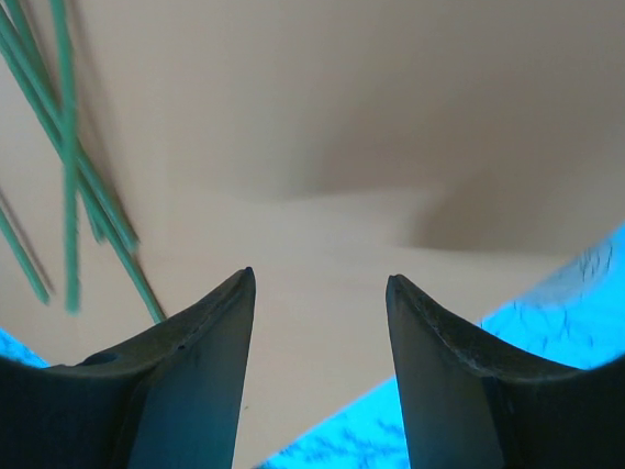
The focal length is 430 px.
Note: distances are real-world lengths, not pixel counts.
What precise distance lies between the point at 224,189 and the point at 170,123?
0.111 feet

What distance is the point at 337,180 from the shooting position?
0.527 ft

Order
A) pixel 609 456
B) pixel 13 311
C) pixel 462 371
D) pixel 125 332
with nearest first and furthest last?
pixel 609 456 < pixel 462 371 < pixel 125 332 < pixel 13 311

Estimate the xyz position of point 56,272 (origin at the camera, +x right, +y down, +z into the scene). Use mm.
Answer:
(-150, 22, 256)

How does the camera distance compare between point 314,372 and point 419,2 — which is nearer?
point 419,2

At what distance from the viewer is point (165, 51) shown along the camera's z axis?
16.1cm

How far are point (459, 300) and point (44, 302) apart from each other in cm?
25.0

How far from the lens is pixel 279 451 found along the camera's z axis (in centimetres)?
25.9

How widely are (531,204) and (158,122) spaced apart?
0.475 feet

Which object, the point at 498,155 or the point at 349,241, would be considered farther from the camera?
the point at 349,241

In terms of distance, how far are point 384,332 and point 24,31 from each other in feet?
0.64

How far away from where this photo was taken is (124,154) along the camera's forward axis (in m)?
0.19

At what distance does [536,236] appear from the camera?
143 millimetres

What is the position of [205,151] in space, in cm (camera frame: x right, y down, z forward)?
(-4.3, -3.4, 17.6)

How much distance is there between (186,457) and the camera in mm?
80

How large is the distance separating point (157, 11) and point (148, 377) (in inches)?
5.50

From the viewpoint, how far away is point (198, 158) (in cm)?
17.9

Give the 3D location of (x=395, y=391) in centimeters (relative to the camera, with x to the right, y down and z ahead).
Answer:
(3.9, 7.3, 20.0)

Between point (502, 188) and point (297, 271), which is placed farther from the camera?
point (297, 271)

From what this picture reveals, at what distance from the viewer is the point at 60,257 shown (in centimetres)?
24.7

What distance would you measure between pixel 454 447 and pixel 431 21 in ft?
0.37

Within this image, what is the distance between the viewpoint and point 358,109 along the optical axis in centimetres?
14.5

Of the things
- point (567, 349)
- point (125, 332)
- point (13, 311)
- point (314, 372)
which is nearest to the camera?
point (567, 349)
